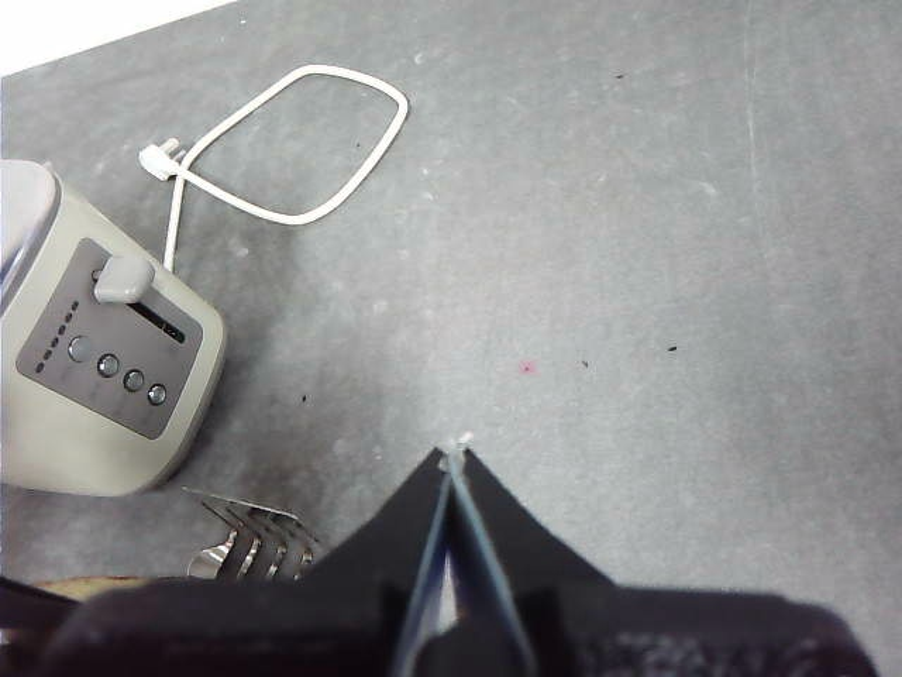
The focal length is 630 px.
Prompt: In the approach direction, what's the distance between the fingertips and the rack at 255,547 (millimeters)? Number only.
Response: 207

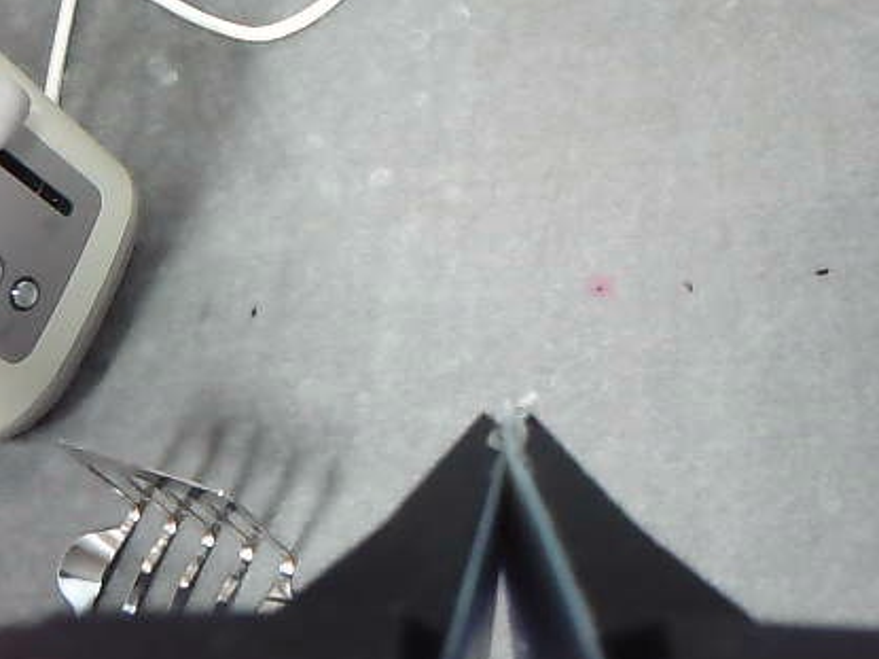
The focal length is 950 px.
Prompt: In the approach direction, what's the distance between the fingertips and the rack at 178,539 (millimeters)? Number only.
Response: 204

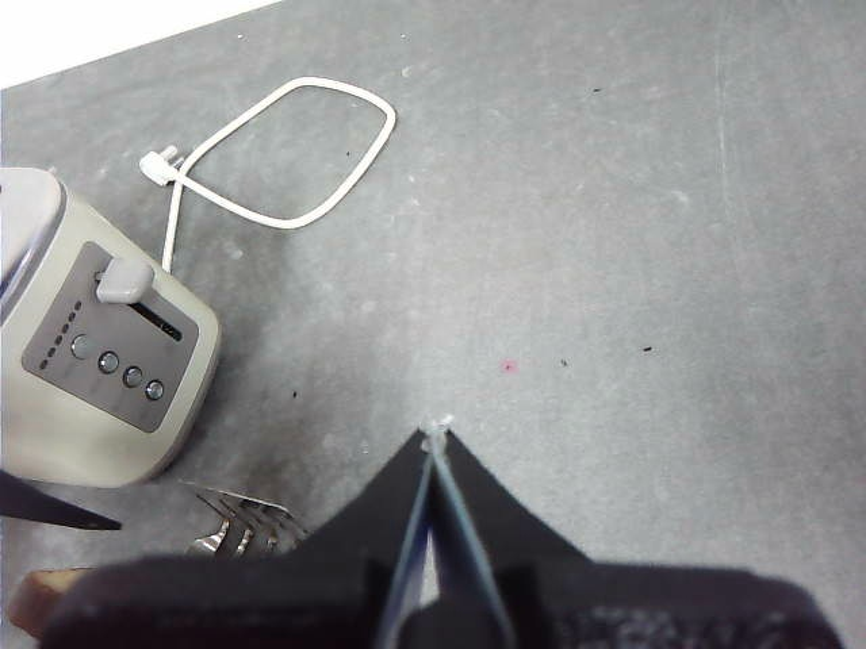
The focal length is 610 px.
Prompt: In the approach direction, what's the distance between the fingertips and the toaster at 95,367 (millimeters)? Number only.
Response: 208

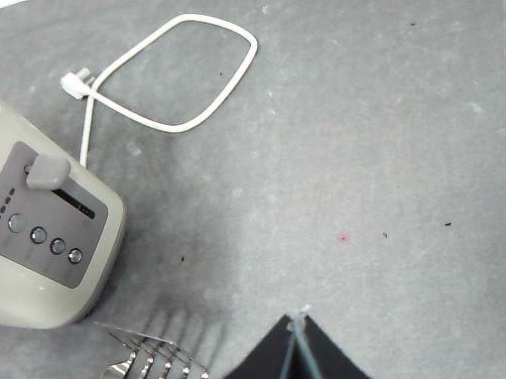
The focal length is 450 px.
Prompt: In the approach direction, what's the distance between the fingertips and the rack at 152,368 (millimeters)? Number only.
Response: 207

